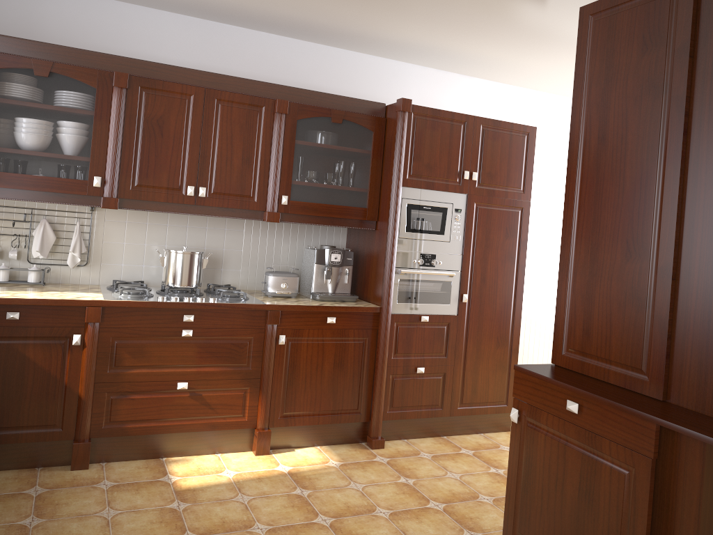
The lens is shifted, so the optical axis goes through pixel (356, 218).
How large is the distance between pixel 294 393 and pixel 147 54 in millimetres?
2130

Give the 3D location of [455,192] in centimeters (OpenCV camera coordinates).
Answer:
(61, -16, 384)

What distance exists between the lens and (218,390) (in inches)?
128

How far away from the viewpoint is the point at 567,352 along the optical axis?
7.67ft

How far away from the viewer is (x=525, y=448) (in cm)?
225

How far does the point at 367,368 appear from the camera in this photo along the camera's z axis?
3604 mm

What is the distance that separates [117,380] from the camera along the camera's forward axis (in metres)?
3.04

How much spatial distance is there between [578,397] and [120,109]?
97.5 inches

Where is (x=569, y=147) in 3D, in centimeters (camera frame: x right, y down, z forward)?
(83, -28, 241)

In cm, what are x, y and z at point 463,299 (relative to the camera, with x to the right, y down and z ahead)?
(67, 51, 385)

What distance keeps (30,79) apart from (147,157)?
2.11ft

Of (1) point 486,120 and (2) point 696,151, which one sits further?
(1) point 486,120

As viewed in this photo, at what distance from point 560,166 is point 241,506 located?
3502mm

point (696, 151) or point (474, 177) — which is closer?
point (696, 151)

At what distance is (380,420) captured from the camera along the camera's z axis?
3.57 m

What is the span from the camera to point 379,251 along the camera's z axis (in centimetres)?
370

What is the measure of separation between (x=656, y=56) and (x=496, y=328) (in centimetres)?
230

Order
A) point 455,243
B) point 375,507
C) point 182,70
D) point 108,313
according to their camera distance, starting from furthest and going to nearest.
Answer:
point 455,243, point 182,70, point 108,313, point 375,507

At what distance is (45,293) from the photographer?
302 centimetres

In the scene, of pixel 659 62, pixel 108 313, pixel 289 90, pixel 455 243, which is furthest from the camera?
pixel 455 243

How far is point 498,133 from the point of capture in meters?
3.95

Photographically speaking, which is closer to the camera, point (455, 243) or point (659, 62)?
point (659, 62)

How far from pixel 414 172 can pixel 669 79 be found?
5.98 ft
